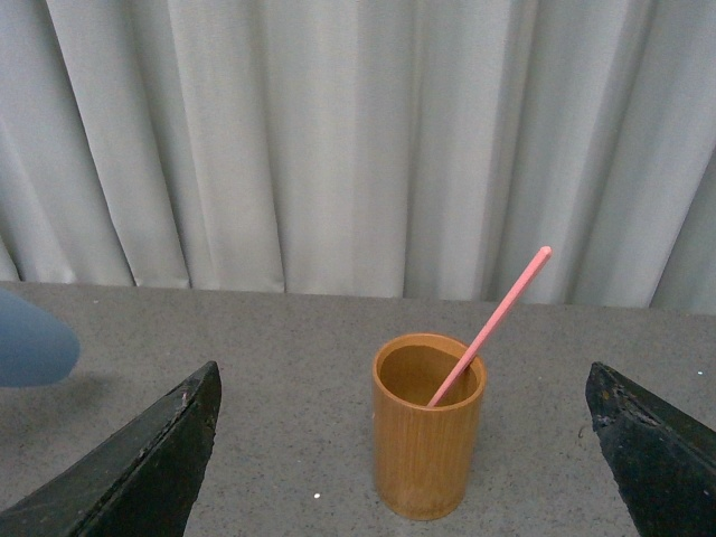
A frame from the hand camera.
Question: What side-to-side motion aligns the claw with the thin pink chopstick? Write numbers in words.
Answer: right by four inches

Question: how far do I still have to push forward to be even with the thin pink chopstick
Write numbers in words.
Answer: seven inches

